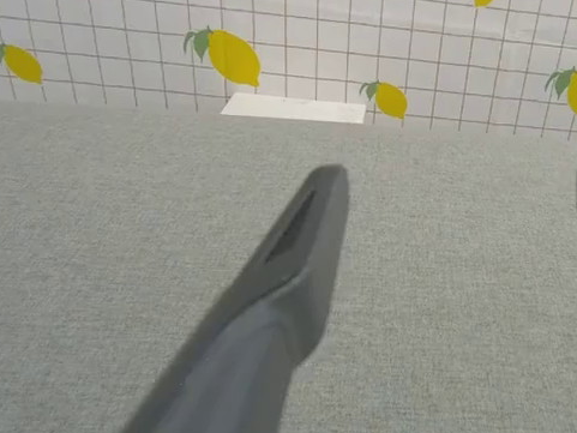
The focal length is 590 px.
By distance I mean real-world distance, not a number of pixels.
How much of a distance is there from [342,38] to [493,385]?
0.78 metres

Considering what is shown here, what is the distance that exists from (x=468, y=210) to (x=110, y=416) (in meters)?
0.22

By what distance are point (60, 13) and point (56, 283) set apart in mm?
808

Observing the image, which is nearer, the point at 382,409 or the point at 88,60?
the point at 382,409

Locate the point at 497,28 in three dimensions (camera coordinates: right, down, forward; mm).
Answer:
(325, -302, 880)

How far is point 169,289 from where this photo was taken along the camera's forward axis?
1.062 feet

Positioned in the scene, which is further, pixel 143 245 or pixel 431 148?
pixel 431 148

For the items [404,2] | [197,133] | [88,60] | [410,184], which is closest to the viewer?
[410,184]

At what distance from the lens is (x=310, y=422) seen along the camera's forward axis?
0.26 metres

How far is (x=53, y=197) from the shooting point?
399mm

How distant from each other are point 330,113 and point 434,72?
18.7cm

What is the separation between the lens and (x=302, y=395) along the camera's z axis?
0.872 feet

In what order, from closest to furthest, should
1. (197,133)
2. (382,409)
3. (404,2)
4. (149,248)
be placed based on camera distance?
(382,409), (149,248), (197,133), (404,2)

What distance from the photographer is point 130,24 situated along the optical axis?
100.4 cm

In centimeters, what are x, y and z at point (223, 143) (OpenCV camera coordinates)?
(-4.6, -5.5, 45.4)

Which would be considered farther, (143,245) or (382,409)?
(143,245)

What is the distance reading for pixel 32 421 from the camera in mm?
268

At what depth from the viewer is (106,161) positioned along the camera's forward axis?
0.43m

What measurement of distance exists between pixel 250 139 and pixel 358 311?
19.7cm

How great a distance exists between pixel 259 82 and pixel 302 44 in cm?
10.3

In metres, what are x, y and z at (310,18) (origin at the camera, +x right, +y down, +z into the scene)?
(0.030, -0.316, 0.937)

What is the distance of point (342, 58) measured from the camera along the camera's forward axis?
3.163 feet

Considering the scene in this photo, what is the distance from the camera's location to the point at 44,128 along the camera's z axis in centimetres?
47.9
